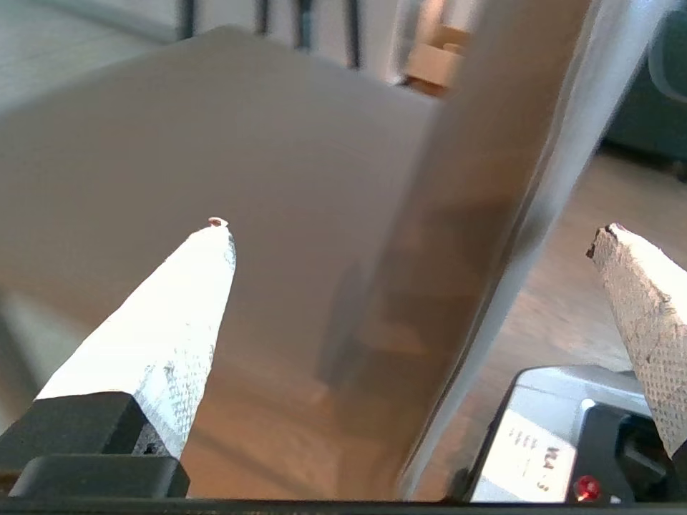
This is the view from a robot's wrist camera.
Range to point (x=656, y=186)? Use a full sentence. Answer: Seen from the camera, point (x=656, y=186) lies at a depth of 1.67 m.
Estimate the distance between the camera and point (x=8, y=46). Use a full sentence. Answer: From where the picture was taken, point (x=8, y=46) is about 1.96 m away.
In terms of distance from the camera, does point (x=644, y=170) exceed point (x=88, y=26)? Write 1 for yes and 0 for no. Answer: 0
